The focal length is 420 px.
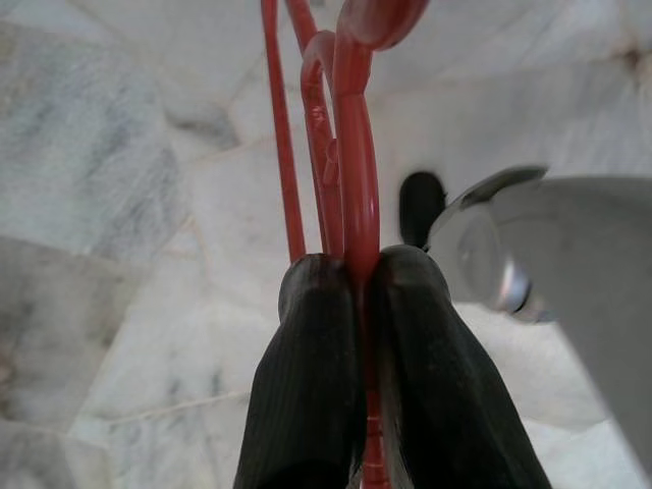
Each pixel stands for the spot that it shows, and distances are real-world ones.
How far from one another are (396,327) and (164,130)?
65.3 cm

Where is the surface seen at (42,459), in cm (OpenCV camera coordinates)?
(-51.3, 38.8, 74.1)

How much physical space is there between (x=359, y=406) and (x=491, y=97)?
62.9 cm

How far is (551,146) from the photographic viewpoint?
604mm

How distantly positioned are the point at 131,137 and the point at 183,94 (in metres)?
0.107

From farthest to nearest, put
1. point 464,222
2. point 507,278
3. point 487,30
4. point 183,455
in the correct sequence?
point 183,455
point 487,30
point 464,222
point 507,278

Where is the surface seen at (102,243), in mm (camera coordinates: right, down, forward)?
(-366, 0, 669)

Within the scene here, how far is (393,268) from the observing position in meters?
0.080

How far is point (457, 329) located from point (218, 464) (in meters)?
0.780

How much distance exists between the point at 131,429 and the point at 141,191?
41.4cm

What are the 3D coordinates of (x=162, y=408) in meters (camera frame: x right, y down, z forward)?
(-0.284, 0.281, 0.705)

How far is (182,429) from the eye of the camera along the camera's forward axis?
71.0 centimetres

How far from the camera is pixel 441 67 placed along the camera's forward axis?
0.592 meters

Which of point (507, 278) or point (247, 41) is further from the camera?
point (247, 41)

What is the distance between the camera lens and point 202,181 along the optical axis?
2.112 ft

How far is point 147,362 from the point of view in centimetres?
69.3

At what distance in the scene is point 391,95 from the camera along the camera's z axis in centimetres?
60.2

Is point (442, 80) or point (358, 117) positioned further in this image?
point (442, 80)

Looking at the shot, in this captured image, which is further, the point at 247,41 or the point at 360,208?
the point at 247,41

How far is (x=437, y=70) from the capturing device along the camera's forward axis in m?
0.593

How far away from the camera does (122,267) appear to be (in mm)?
672

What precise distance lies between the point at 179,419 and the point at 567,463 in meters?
0.661

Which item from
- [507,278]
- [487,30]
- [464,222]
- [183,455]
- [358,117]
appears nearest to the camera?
[358,117]
